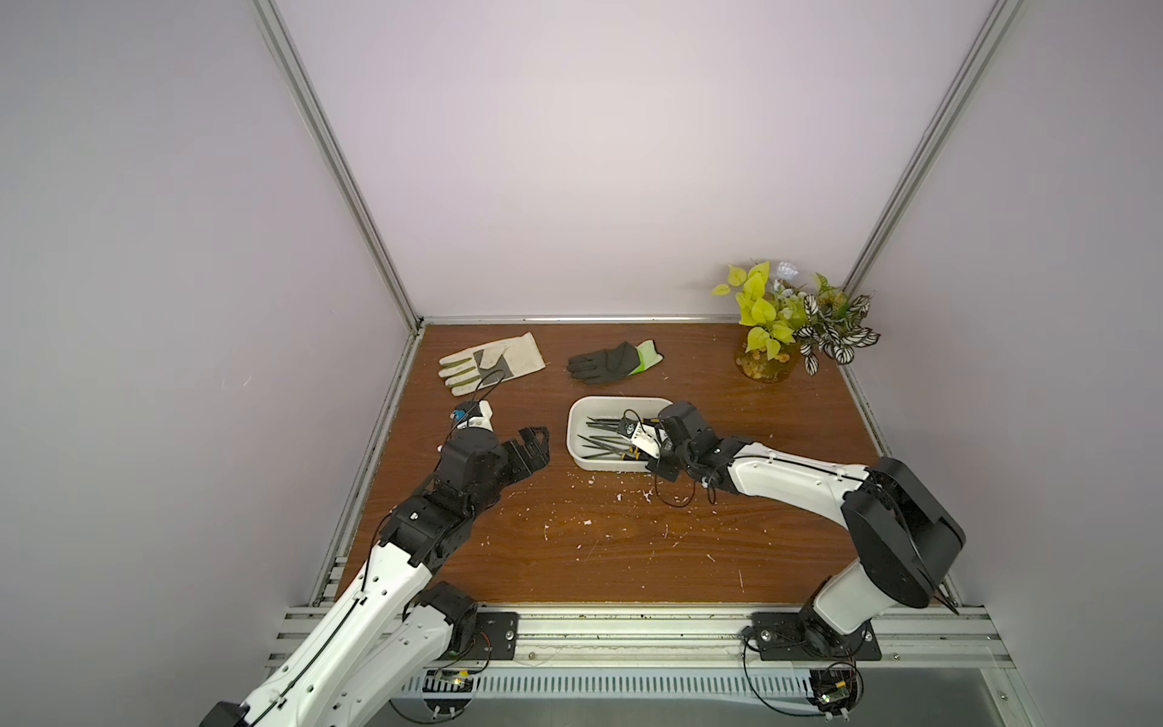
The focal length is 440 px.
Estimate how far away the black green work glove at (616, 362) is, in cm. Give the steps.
Actual size: about 24.4 cm
Edges: (572, 373), (660, 351)
Apparent size = sqrt((660 - 572)^2 + (373 - 351)^2) = 91 px
Distance = focal length * actual size / apparent size = 440 * 24.4 / 91 = 118.0 cm
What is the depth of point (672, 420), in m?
0.705
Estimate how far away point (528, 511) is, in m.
0.898
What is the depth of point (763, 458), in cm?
60.5
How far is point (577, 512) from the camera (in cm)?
89.5
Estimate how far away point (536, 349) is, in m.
1.177
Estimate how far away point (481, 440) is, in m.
0.574
